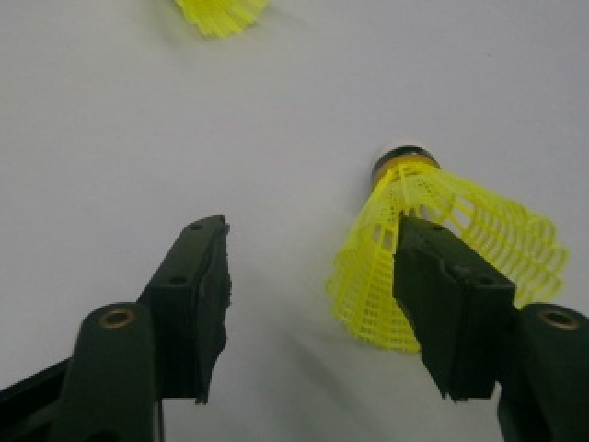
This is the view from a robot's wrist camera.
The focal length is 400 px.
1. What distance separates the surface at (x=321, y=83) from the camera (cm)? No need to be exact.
22
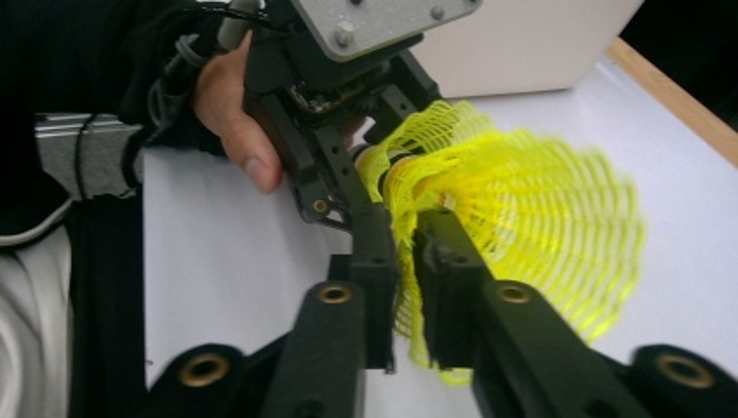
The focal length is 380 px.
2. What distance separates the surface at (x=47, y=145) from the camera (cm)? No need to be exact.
122
